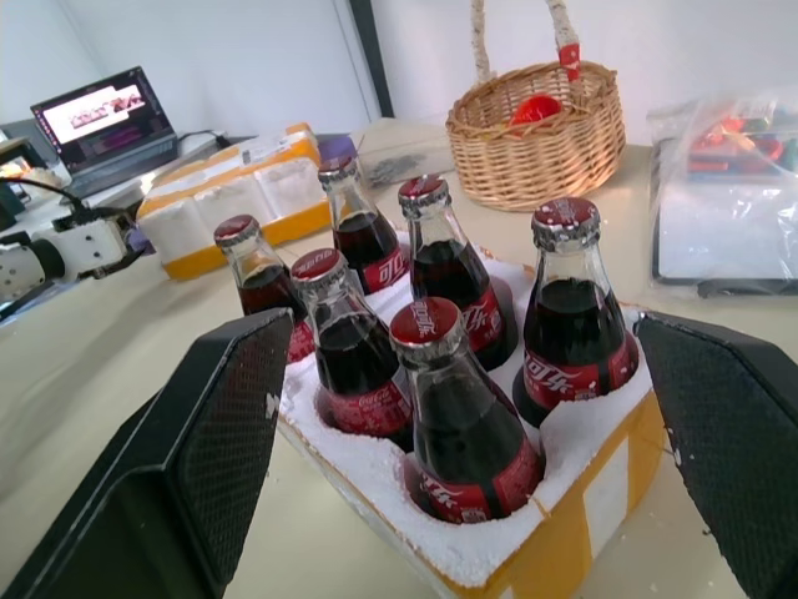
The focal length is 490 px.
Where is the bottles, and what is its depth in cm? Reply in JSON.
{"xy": [456, 412], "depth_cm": 17.5}
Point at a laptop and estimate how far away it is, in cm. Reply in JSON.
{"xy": [106, 111], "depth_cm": 148.1}
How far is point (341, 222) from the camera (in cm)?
33.4
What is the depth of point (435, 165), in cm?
68.9
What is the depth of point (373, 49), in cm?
109.9
